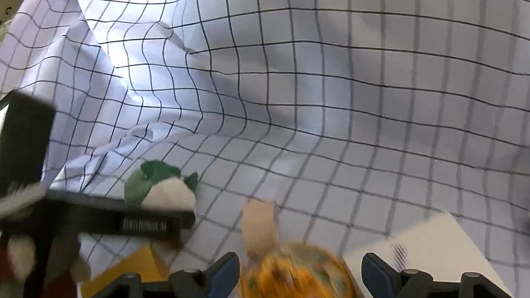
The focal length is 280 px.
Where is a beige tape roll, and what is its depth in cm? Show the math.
Pixel: (258, 220)
Edge pixels: (241, 231), (278, 227)
Span in the image = sqrt((278 - 241)**2 + (231 - 227)**2) = 37 px
Physical span ~ 2.7 cm
Distance = focal length * physical span / span in the image = 280 * 2.7 / 37 = 20.4 cm
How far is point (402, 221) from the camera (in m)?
0.248
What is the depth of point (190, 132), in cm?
35.7
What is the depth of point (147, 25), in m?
0.283
